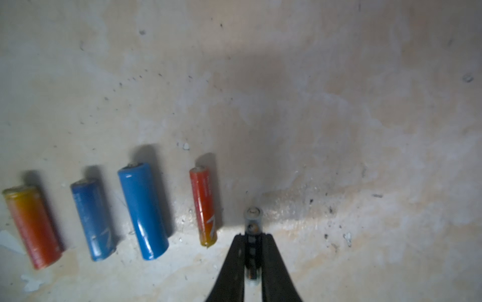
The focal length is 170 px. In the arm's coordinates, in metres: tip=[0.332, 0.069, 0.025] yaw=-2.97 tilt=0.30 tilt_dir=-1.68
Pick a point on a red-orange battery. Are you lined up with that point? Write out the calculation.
Red-orange battery: pixel (199, 172)
Spot straight below the gripper: (246, 245)
Error right in the picture ≈ -0.024 m
Error up in the picture ≈ 0.039 m
Picture right, in the arm's axes = (cos(yaw), sin(yaw)) = (cos(-2.97), sin(-2.97)) = (-0.985, -0.171)
Picture up, in the arm's axes = (-sin(yaw), cos(yaw)) = (0.171, -0.985)
Move = error right · picture right + error up · picture up = -0.024 · (-0.985, -0.171) + 0.039 · (0.171, -0.985) = (0.030, -0.034) m
Target = tip + move = (0.332, 0.069) + (0.030, -0.034) = (0.362, 0.035) m
Distance to move = √(0.030² + (-0.034)²) = 0.045 m
Lined up (within 0.02 m)? 0.045 ≥ 0.02, so no
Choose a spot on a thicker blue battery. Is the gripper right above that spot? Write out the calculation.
Thicker blue battery: pixel (134, 174)
Spot straight below the gripper: (246, 245)
Error right in the picture ≈ -0.055 m
Error up in the picture ≈ 0.040 m
Picture right, in the arm's axes = (cos(yaw), sin(yaw)) = (cos(-2.97), sin(-2.97)) = (-0.985, -0.171)
Picture up, in the arm's axes = (-sin(yaw), cos(yaw)) = (0.171, -0.985)
Move = error right · picture right + error up · picture up = -0.055 · (-0.985, -0.171) + 0.040 · (0.171, -0.985) = (0.061, -0.030) m
Target = tip + move = (0.332, 0.069) + (0.061, -0.030) = (0.393, 0.039) m
Distance to move = √(0.061² + (-0.030)²) = 0.068 m
Lined up (within 0.02 m)? 0.068 ≥ 0.02, so no
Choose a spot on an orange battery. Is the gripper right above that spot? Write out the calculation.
Orange battery: pixel (46, 244)
Spot straight below the gripper: (246, 245)
Error right in the picture ≈ -0.106 m
Error up in the picture ≈ 0.004 m
Picture right, in the arm's axes = (cos(yaw), sin(yaw)) = (cos(-2.97), sin(-2.97)) = (-0.985, -0.171)
Picture up, in the arm's axes = (-sin(yaw), cos(yaw)) = (0.171, -0.985)
Move = error right · picture right + error up · picture up = -0.106 · (-0.985, -0.171) + 0.004 · (0.171, -0.985) = (0.105, 0.014) m
Target = tip + move = (0.332, 0.069) + (0.105, 0.014) = (0.437, 0.083) m
Distance to move = √(0.105² + 0.014²) = 0.106 m
Lined up (within 0.02 m)? 0.106 ≥ 0.02, so no
